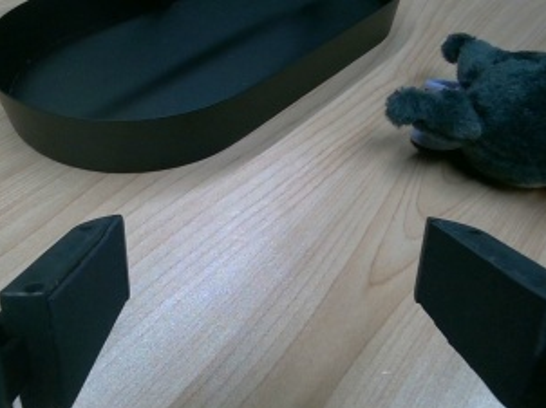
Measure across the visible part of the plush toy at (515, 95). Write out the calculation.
Real size ≈ 6.0 cm
Edge pixels: (496, 179), (526, 51)
Size in pixels = √((526 − 496)² + (179 − 51)²) = 131 px
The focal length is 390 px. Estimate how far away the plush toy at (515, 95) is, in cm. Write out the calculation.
Distance = focal length × real size / size in pixels = 390 × 6.0 / 131 = 17.9 cm
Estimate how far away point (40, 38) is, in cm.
24.1
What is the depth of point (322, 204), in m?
0.178
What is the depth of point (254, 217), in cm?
17.2
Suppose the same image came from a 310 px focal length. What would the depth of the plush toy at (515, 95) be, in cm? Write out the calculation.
Distance = focal length × real size / size in pixels = 310 × 6.0 / 131 = 14.2 cm
